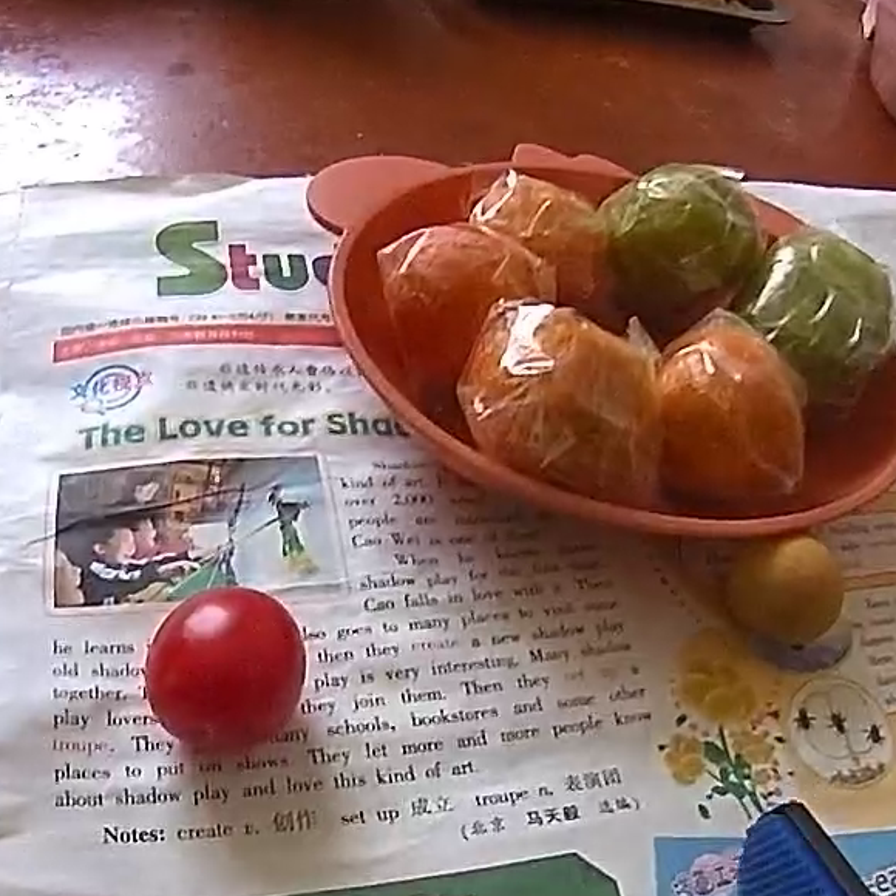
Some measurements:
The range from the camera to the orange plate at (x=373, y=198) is 23.7 cm.
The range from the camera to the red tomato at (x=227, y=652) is 16.1 cm.
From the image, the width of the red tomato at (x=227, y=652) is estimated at 2.8 cm.
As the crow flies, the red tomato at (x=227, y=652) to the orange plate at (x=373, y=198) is 13.7 cm.
